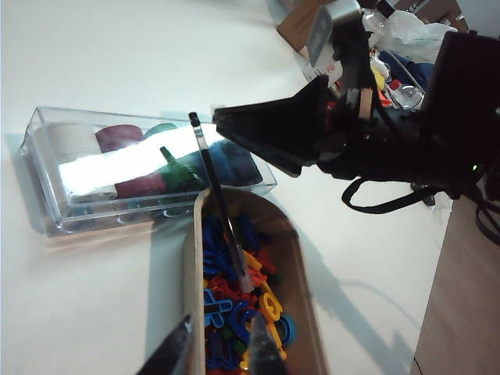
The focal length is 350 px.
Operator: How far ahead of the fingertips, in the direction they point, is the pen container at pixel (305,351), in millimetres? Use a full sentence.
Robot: Only counting the approach direction, the pen container at pixel (305,351) is forward of the fingertip plane by 116 millimetres.
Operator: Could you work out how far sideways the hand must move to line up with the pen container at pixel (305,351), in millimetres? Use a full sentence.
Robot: Centering the tool tip on the pen container at pixel (305,351) calls for a sideways translation of 46 millimetres right.
